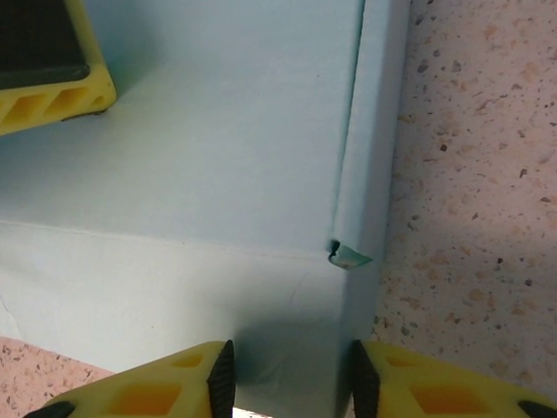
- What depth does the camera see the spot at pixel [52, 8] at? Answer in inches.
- I'd say 3.3 inches.
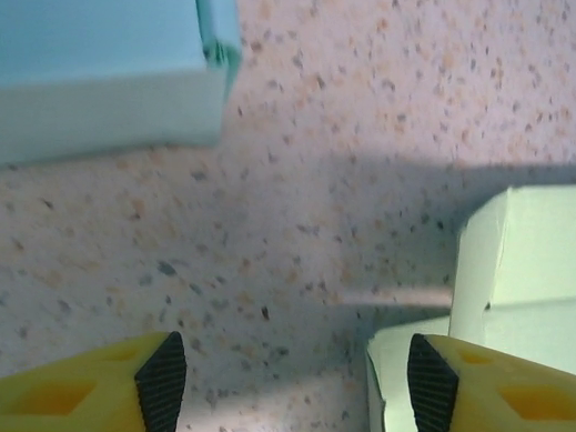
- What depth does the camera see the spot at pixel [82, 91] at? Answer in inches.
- I'd say 3.0 inches.
